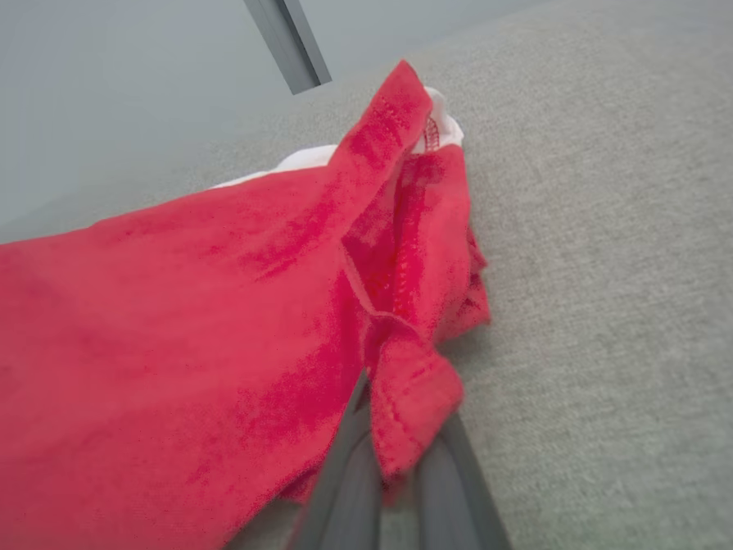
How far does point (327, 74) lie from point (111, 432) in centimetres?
61.7

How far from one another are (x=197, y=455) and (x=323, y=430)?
3.4 cm

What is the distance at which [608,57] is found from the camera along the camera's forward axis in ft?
0.616

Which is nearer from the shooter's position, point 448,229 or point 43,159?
point 448,229

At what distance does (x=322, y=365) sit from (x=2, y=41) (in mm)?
779

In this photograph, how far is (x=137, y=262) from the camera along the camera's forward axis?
0.583 ft

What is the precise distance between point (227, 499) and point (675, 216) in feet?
0.478

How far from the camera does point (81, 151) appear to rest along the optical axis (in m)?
0.714

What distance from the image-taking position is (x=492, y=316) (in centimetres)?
11.3

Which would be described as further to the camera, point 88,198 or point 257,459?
point 88,198

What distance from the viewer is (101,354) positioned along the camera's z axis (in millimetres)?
142

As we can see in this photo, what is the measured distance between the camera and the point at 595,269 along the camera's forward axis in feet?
0.365

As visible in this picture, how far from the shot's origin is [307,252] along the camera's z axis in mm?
151

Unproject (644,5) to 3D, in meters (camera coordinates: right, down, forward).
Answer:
(0.152, -0.148, 0.218)

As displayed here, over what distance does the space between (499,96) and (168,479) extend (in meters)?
0.203

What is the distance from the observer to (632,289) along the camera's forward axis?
10.3 centimetres

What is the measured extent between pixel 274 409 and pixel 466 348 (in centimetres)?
5.5

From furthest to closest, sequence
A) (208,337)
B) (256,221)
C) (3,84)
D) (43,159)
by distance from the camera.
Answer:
(43,159) > (3,84) > (256,221) > (208,337)

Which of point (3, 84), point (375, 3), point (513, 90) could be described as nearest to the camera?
point (513, 90)

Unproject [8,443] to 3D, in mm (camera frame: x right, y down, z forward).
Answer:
(-111, 52, 124)

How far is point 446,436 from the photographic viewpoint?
0.067m

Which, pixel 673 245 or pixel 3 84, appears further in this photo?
pixel 3 84

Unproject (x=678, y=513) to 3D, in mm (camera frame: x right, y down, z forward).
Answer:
(61, 47, 70)
